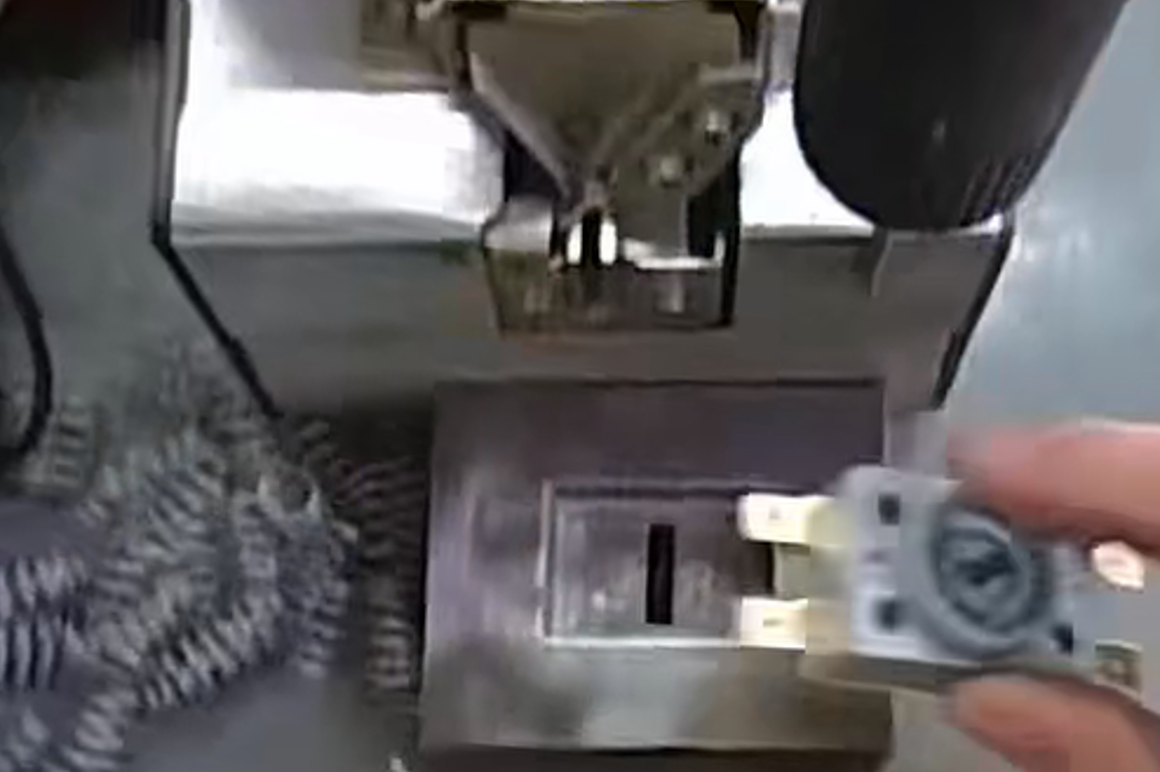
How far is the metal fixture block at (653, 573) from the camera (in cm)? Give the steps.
Endpoints: (418, 699), (891, 699)
True size ≈ 8.5 cm
Apparent size = 891 - 418 = 473 px
Focal length ≈ 1690 px
Distance = focal length · true size / apparent size = 1690 · 8.5 / 473 = 30.4 cm
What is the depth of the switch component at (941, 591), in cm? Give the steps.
Endpoints: (738, 638), (1125, 641)
True size ≈ 5.3 cm
Apparent size = √((1125 - 738)² + (641 - 638)²) = 387 px
Distance = focal length · true size / apparent size = 1690 · 5.3 / 387 = 23.1 cm
